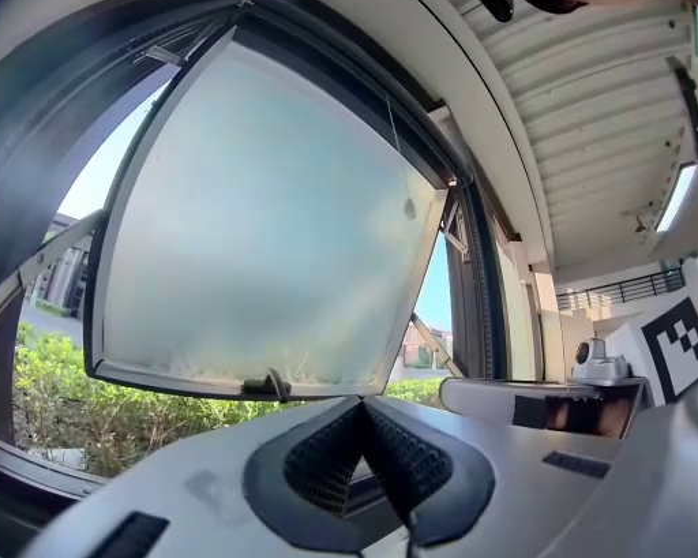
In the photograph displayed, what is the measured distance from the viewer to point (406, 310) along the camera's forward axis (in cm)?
65.1

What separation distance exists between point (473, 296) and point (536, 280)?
2819 mm

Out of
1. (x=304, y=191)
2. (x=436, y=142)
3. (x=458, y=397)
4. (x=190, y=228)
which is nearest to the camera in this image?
(x=458, y=397)

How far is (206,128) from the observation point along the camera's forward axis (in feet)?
1.060

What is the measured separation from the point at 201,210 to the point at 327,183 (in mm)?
291

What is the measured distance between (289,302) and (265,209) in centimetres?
21.6

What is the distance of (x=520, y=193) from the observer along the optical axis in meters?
1.380

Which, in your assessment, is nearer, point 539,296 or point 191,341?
point 191,341

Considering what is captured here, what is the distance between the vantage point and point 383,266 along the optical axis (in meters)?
0.619

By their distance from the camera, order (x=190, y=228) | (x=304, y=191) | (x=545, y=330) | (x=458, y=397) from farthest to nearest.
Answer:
(x=545, y=330) > (x=304, y=191) > (x=190, y=228) > (x=458, y=397)

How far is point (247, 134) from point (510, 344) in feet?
2.663

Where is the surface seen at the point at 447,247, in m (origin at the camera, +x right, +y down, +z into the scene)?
(0.325, -0.107, 0.639)

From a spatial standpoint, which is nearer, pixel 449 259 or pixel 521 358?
pixel 449 259

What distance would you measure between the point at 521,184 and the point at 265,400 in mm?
2106

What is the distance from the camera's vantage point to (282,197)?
1.431 feet

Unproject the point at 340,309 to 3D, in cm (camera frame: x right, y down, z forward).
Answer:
(-2.4, 8.1, 55.4)

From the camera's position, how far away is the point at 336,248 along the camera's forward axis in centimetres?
52.6

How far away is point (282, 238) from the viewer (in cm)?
45.0

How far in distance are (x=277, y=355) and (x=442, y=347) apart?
0.454 m

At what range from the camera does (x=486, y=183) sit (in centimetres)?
137.3

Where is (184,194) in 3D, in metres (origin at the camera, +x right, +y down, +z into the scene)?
(-0.314, -0.167, 0.327)

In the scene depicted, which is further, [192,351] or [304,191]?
[304,191]

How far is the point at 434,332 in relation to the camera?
58.7cm
